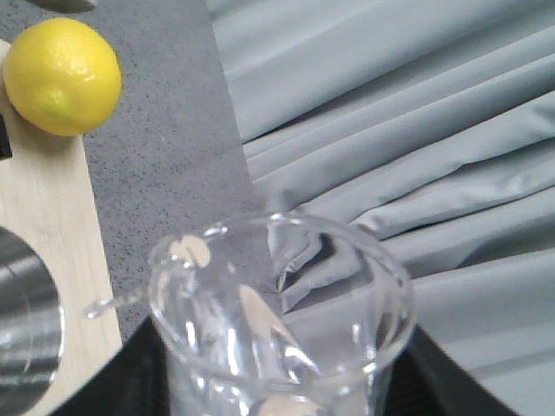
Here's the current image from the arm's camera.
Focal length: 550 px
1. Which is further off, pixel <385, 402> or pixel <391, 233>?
pixel <391, 233>
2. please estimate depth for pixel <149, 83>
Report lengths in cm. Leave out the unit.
55.1
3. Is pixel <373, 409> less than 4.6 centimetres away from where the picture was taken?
No
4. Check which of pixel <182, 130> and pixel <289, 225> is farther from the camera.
pixel <182, 130>
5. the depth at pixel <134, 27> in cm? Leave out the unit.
56.3
